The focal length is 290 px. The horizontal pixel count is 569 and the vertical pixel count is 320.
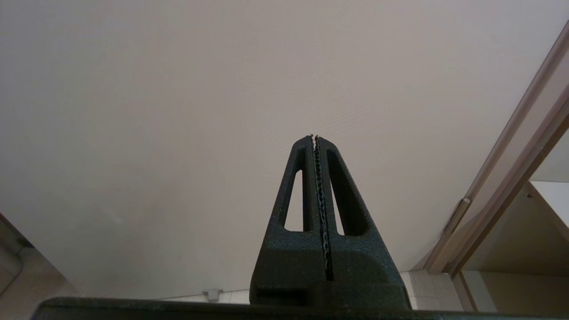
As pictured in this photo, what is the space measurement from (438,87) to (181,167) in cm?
41.6

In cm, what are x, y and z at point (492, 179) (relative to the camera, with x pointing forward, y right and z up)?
(55.2, 40.1, -3.6)

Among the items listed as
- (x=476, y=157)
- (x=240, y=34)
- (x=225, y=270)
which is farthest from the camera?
(x=225, y=270)

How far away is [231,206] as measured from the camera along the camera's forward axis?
21.78 inches

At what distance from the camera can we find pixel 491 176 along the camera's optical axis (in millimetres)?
544

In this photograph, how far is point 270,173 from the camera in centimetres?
49.8

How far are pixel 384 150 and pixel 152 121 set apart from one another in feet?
1.213

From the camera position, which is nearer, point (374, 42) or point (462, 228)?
point (374, 42)

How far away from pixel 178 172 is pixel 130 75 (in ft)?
0.572

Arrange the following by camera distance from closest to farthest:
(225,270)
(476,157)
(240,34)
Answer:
1. (240,34)
2. (476,157)
3. (225,270)

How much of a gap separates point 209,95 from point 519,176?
587mm

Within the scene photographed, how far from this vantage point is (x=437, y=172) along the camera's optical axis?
0.537 m

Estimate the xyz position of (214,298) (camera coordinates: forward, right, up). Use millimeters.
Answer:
(783, -194, -375)

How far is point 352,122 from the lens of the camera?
17.45 inches

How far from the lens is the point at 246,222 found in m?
0.591

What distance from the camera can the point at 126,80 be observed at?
0.371 metres

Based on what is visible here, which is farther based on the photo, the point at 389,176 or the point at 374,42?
the point at 389,176

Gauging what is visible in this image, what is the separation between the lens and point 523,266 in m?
0.749

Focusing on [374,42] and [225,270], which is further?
[225,270]

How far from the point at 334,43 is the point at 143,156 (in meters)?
0.334

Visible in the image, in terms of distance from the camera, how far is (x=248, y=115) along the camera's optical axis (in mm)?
418

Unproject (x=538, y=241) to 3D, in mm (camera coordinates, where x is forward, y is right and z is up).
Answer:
(665, 592, -188)

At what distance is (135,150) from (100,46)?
160 mm
